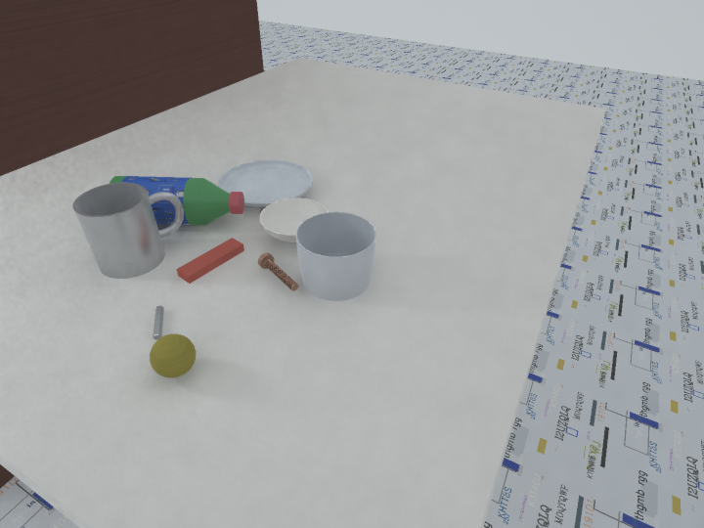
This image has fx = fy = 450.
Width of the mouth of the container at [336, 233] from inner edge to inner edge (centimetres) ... 8.6
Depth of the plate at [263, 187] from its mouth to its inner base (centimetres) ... 1.2
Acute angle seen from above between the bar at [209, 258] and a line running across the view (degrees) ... 52
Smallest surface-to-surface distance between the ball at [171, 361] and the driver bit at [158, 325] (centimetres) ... 2.9
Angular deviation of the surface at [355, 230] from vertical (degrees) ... 2
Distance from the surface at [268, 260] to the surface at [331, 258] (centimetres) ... 10.9
